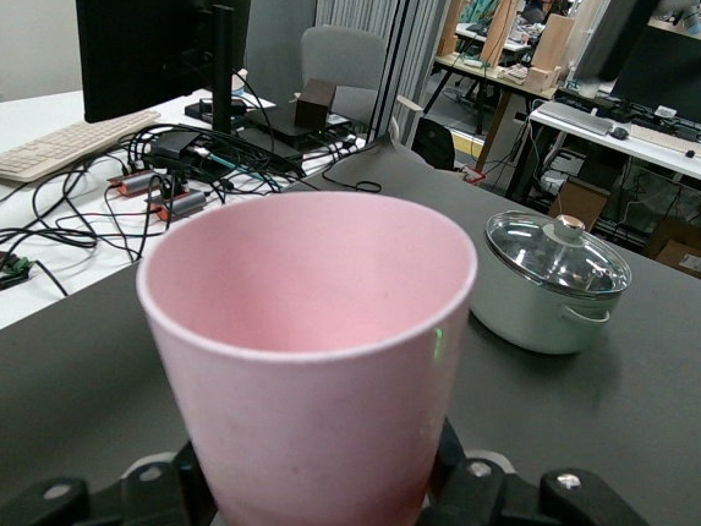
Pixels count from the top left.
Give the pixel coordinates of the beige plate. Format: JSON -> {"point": null}
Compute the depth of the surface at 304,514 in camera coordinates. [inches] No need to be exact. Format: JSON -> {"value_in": 4}
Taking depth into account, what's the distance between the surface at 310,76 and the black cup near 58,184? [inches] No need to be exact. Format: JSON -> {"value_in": null}
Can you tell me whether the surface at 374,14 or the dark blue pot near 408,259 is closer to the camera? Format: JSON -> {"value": null}
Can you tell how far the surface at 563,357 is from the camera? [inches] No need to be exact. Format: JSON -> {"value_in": 30}
